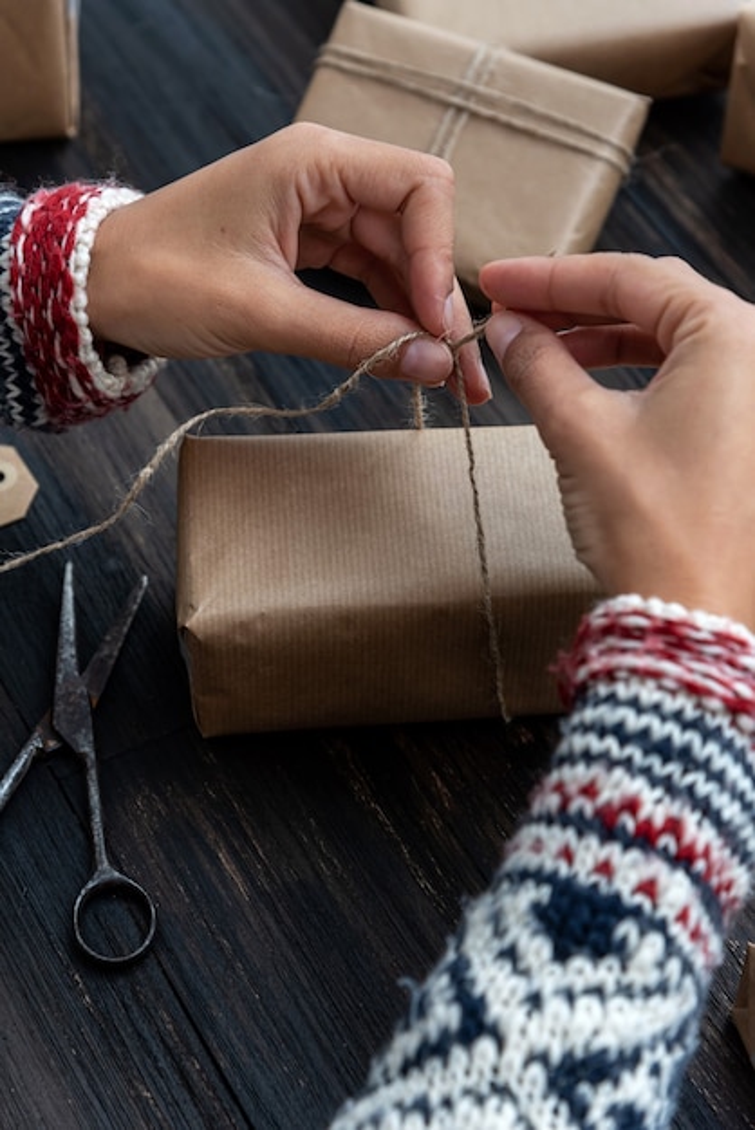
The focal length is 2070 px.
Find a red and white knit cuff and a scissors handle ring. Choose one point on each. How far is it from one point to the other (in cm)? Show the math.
Red and white knit cuff: at (65, 307), depth ≈ 70.8 cm
Scissors handle ring: at (123, 894), depth ≈ 70.1 cm
Offset across the image ≈ 20.1 cm
Depth offset = 70.8 - 70.1 = 0.7 cm
Straight-line distance = √(offset across the image² + depth offset²) = √(20.1² + 0.7²) = 20.1 cm
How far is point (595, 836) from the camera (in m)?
0.570
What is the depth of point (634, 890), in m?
0.565
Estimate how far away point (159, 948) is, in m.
0.692
